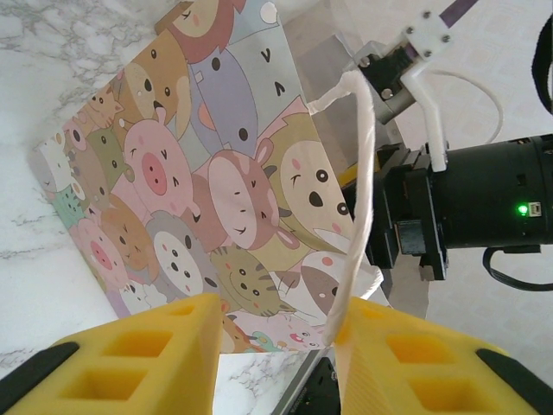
Question: Estimate the camera's range to the bag near (217,173). Give it in mm. Roughly is fine.
Answer: The camera is 179 millimeters from the bag near (217,173).

Question: Estimate the camera's range to pixel (189,143). Give it in mm. Roughly is fine.
Answer: The camera is 181 millimeters from pixel (189,143).

Question: Estimate the camera's range to pixel (164,270). Give it in mm. Roughly is fine.
Answer: The camera is 238 millimeters from pixel (164,270).

Question: Estimate the camera's range to pixel (281,354). Give it in mm. Roughly is fine.
Answer: The camera is 489 millimeters from pixel (281,354).

Question: Estimate the camera's range to pixel (124,230). Give it in mm. Roughly is fine.
Answer: The camera is 246 millimeters from pixel (124,230).

Question: Estimate the camera's range to pixel (172,88). Give it in mm. Roughly is fine.
Answer: The camera is 173 millimeters from pixel (172,88).

Question: Quick one: depth of pixel (127,345), in mm? Roughly is fine.
Answer: Roughly 69 millimeters from the viewpoint.

Question: What's the depth of pixel (234,184) in this frame, in mm? Roughly is fine.
Answer: I'd estimate 176 millimeters.

